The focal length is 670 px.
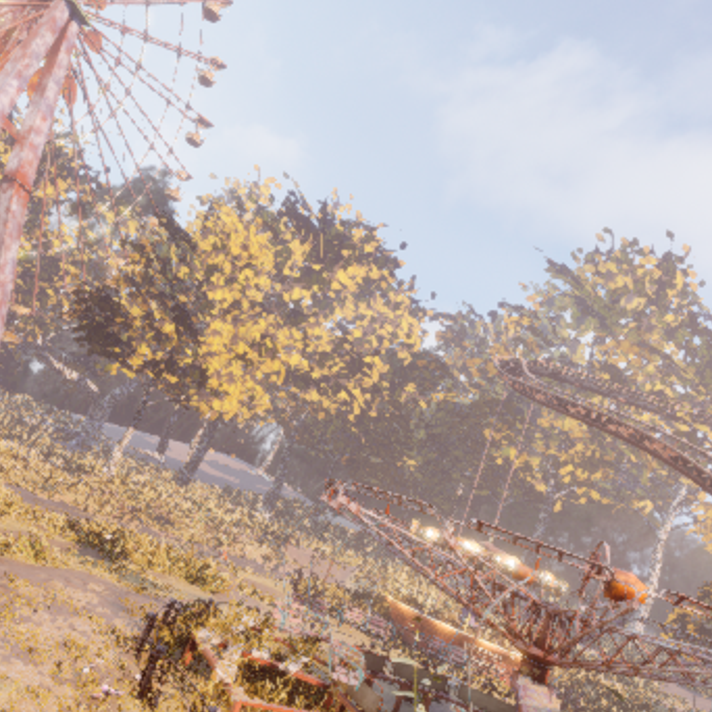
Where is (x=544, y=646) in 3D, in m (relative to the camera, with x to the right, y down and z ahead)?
(3.56, 5.51, 13.02)

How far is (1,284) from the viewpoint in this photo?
40123 mm

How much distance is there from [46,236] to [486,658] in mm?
59195

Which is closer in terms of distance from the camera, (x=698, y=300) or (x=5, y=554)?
(x=5, y=554)

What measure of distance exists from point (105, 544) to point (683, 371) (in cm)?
5513

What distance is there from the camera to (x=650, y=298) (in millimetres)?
69941

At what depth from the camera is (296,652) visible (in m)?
12.8

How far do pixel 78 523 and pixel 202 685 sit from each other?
15347 millimetres

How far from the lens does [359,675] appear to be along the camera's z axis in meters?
10.1

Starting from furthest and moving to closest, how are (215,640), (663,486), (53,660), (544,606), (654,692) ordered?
(663,486) > (654,692) > (544,606) > (215,640) > (53,660)

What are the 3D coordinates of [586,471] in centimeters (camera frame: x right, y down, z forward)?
(2305, 1155, 6852)

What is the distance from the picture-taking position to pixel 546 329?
7641 centimetres

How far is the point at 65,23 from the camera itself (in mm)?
41243

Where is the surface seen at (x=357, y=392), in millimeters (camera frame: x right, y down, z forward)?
(0, 3164, 59295)

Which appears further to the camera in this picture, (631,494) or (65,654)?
(631,494)

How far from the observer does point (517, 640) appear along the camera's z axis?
42.2 feet

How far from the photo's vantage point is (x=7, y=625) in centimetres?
1019

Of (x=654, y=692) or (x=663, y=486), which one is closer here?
(x=654, y=692)

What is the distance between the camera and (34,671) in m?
8.80

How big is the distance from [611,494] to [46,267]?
62410mm

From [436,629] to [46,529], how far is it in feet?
57.9

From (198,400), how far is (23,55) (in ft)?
77.0

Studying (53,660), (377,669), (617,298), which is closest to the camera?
(53,660)
